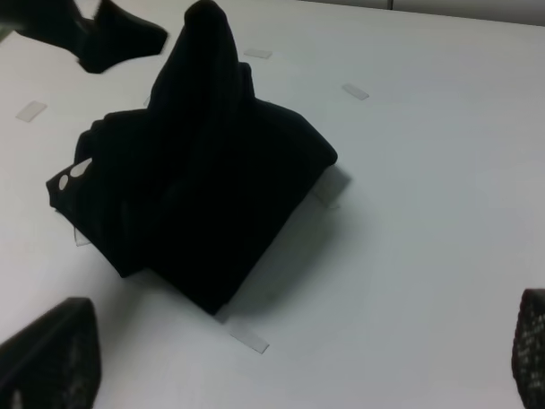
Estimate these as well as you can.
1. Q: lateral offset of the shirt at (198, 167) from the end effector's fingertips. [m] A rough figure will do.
0.08 left
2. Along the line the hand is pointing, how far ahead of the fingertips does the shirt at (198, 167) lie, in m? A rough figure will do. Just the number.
0.33
